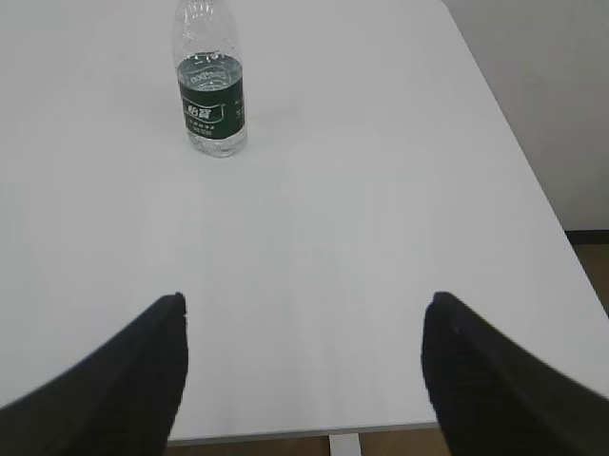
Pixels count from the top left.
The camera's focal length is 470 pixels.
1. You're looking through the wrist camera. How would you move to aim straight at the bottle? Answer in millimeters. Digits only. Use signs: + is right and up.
(-72, +9)
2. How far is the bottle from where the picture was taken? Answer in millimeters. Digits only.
404
